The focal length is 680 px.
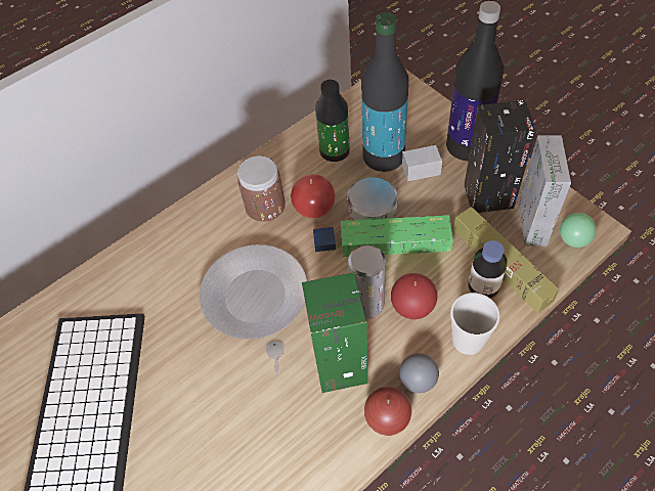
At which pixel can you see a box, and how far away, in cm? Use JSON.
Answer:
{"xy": [338, 330], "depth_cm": 83.6}

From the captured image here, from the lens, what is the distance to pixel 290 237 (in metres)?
1.148

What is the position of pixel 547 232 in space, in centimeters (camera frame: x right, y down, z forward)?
(35.2, -2.1, 107.7)

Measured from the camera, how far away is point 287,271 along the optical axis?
1.099 metres

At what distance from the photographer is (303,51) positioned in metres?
1.402

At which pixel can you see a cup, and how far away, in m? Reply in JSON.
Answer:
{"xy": [474, 321], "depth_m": 1.022}

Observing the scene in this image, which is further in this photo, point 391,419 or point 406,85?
point 406,85

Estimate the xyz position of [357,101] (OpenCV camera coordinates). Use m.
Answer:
(0.058, -0.277, 1.313)

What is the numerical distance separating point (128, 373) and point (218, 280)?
7.68 inches

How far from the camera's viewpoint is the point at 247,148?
1.480m

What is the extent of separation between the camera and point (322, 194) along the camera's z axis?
1.118 metres

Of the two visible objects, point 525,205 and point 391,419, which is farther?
point 525,205

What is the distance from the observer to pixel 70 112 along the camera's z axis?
1.118 m

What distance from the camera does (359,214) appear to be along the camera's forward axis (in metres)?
1.128

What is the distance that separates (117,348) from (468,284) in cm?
54.8

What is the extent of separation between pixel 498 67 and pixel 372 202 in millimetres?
295

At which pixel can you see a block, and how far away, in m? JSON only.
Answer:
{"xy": [324, 239], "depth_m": 1.121}

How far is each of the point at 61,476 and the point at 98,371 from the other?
151mm

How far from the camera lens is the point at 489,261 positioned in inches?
38.96
